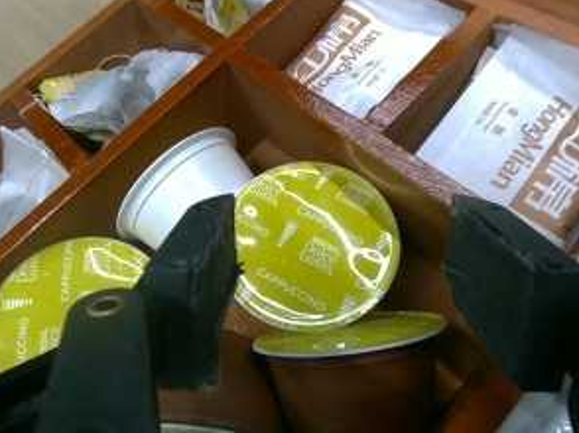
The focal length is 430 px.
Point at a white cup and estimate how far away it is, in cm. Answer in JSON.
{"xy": [199, 172], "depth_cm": 13.4}
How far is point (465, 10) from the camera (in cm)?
13.8
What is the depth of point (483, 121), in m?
0.127
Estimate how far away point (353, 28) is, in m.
0.162
